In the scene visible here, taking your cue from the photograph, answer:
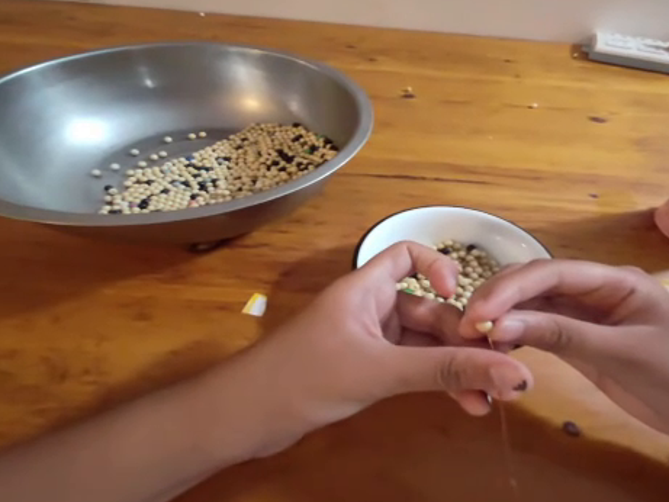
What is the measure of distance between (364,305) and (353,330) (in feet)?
0.04

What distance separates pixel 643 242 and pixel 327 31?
501 millimetres

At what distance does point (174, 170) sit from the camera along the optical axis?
0.35 metres

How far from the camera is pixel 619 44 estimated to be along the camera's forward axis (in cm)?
49.8

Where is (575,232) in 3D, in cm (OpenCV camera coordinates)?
(17.6, -1.8, 32.0)

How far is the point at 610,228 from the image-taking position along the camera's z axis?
0.33 metres

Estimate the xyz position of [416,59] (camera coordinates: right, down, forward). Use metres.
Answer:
(0.098, -0.302, 0.493)

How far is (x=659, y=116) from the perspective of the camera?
42.7 centimetres

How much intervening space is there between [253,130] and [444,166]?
0.547 feet

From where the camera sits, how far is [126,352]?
0.26 m

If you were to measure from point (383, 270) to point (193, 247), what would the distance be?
6.29 inches

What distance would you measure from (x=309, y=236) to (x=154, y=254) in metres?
0.10

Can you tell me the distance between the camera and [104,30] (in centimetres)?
50.3

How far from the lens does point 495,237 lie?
0.917 ft

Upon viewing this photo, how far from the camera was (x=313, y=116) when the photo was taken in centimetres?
33.0

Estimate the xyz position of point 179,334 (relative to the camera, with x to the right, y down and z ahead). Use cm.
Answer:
(-8.1, 5.7, 26.5)

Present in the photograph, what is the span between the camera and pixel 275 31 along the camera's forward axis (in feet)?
1.77

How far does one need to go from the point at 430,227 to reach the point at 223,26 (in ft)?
1.59
